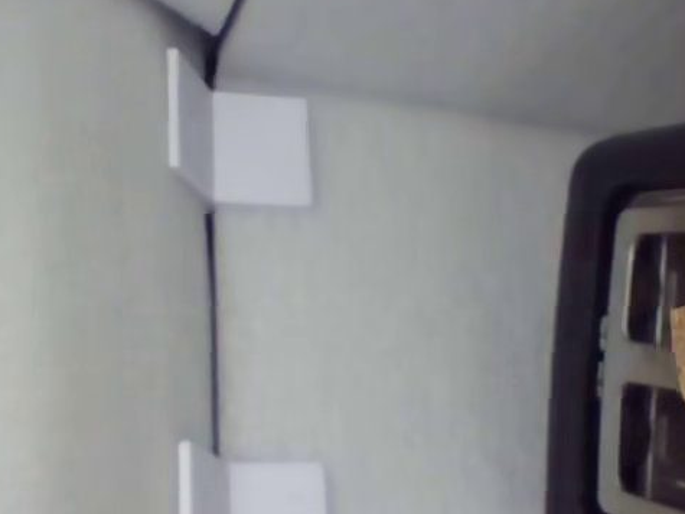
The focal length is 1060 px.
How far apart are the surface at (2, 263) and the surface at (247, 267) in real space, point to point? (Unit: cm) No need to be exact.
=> 19 cm
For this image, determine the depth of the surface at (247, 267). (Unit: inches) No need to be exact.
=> 25 in
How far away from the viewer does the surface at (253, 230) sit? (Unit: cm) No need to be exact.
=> 64 cm
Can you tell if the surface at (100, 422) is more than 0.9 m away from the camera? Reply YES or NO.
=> NO
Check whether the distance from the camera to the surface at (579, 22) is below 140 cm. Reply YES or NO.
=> YES
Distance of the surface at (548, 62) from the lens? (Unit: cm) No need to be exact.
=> 68 cm
